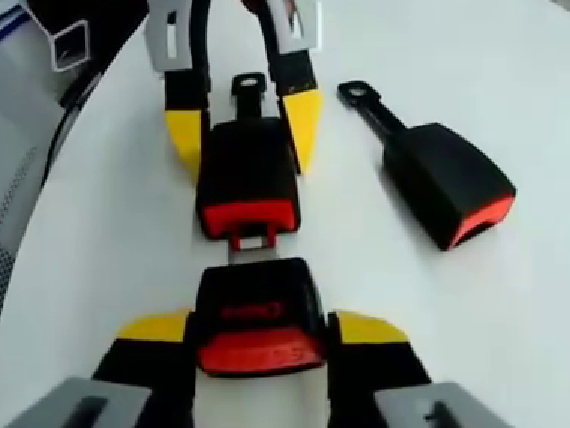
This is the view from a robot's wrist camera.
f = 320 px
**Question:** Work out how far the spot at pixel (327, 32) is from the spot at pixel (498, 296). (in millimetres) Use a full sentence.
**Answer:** The direct distance between the spot at pixel (327, 32) and the spot at pixel (498, 296) works out to 317 mm.

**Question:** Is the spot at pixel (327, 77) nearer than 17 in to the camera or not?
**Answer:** Yes

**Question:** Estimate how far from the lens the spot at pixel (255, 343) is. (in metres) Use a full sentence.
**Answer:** The spot at pixel (255, 343) lies at roughly 0.109 m from the camera.

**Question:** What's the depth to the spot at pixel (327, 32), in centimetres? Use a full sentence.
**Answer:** The distance between the lens and the spot at pixel (327, 32) is 31.9 cm.

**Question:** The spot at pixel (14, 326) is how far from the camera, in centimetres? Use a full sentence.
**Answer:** In this image, the depth of the spot at pixel (14, 326) is roughly 12.9 cm.

